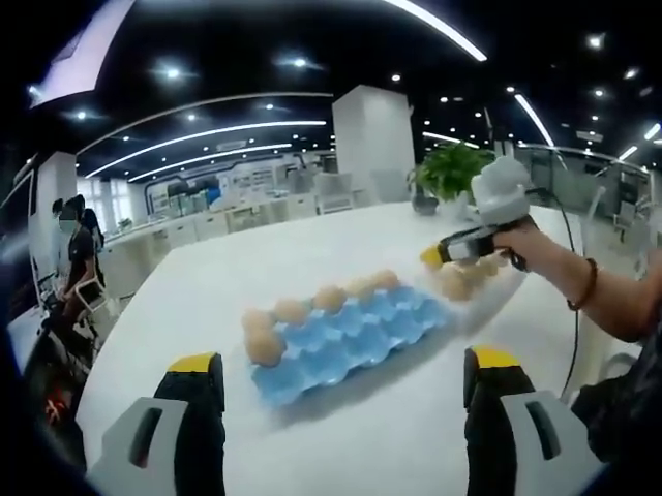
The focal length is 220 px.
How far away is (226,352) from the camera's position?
24.9 centimetres

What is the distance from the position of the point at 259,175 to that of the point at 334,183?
2806 mm

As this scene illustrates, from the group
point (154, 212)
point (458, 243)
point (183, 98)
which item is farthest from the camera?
point (154, 212)

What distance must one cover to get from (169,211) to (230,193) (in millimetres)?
3154

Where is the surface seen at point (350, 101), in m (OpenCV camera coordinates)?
(0.186, -2.671, 3.279)

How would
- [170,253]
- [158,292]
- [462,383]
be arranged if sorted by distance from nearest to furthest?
1. [462,383]
2. [158,292]
3. [170,253]

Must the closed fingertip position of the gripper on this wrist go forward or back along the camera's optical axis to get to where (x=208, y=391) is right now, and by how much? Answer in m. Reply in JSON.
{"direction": "back", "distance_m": 0.061}

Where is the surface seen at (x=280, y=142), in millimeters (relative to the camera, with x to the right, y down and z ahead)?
(-1488, -2752, 4936)

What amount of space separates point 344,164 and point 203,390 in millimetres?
4326

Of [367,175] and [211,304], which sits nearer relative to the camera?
[211,304]

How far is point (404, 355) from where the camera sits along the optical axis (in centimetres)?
22.8

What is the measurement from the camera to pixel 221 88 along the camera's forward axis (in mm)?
2516

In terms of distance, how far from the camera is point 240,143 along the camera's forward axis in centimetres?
457.7

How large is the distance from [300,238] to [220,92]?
12.265 feet

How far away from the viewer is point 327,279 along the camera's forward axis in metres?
0.446

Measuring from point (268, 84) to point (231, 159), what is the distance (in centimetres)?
237.7

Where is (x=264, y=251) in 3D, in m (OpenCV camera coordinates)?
(-0.237, 0.002, 0.665)

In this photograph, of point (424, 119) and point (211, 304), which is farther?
point (424, 119)

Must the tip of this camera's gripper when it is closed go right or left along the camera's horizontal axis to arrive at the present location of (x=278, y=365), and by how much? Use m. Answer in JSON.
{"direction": "left", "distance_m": 0.058}

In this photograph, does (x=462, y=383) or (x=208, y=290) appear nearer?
(x=462, y=383)

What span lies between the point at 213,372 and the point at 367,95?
4.008 m

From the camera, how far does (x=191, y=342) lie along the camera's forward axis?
26.2 centimetres

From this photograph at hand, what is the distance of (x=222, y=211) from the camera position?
239.0cm

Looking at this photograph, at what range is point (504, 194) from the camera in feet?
0.649

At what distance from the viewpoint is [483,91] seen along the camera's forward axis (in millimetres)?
2878

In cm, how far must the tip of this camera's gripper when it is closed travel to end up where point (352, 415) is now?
11.0

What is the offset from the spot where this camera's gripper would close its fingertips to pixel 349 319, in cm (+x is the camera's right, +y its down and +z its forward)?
(1.4, 3.4, 13.6)
